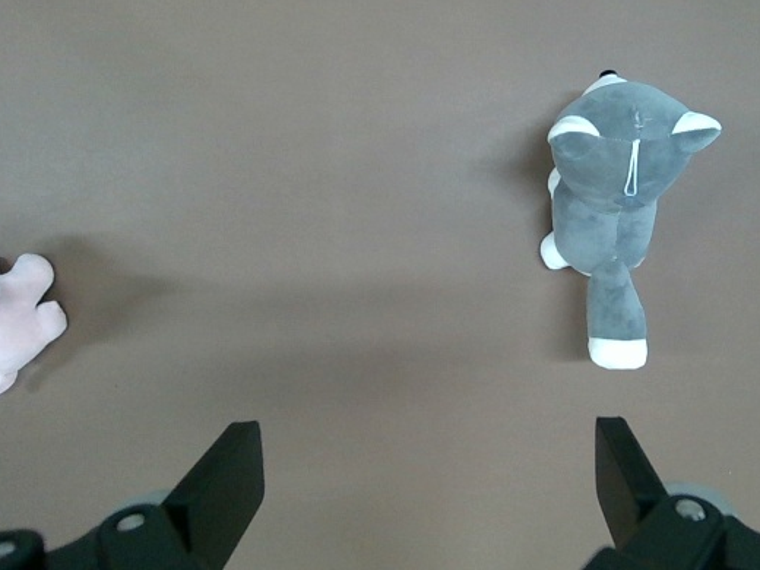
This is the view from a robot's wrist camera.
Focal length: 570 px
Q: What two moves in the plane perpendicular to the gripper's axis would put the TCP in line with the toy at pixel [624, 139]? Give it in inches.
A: Right 5.5 inches, up 3.6 inches.
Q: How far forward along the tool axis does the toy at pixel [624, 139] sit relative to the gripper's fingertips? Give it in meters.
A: 0.301 meters.
